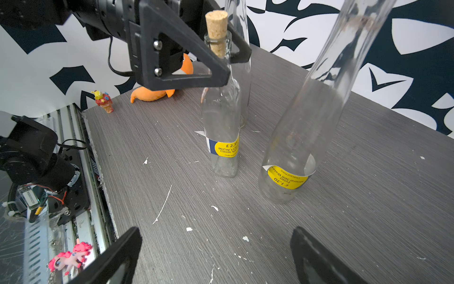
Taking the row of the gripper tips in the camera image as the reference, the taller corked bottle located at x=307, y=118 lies above it.
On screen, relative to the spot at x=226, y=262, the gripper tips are higher.
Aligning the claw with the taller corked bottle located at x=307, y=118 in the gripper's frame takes 91 mm right and 36 mm up.
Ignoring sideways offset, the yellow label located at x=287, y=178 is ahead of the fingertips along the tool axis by 115 mm.
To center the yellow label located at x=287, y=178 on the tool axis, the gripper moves 94 mm right and 51 mm down.
